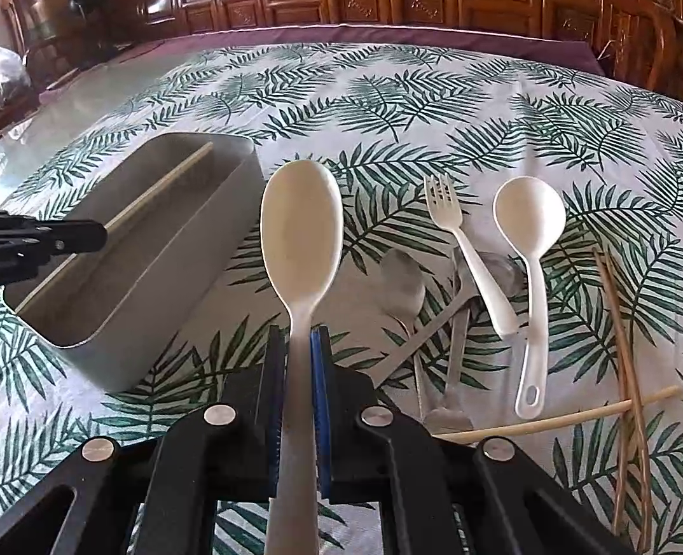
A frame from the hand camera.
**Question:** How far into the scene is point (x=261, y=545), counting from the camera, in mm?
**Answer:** 149 mm

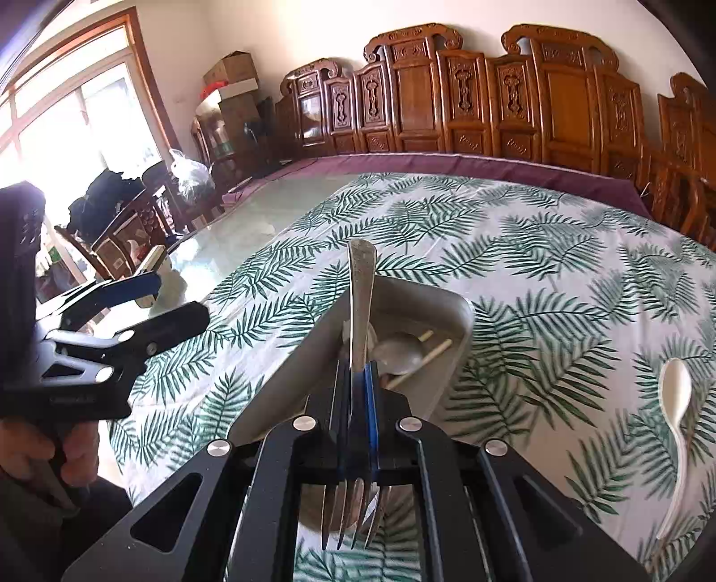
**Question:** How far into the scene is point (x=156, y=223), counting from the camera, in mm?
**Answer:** 927 mm

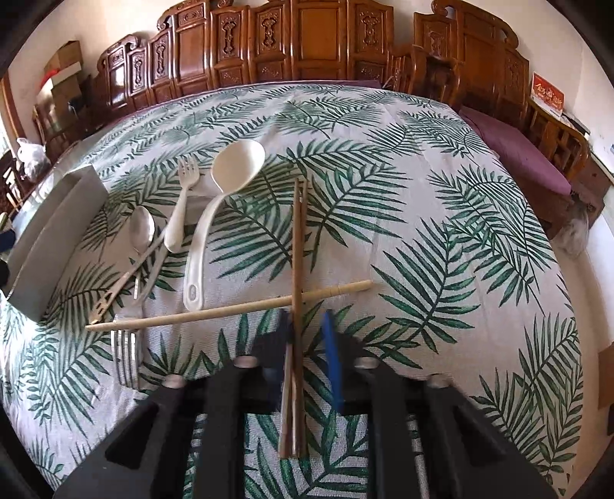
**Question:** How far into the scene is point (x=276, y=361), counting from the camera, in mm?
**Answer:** 81 mm

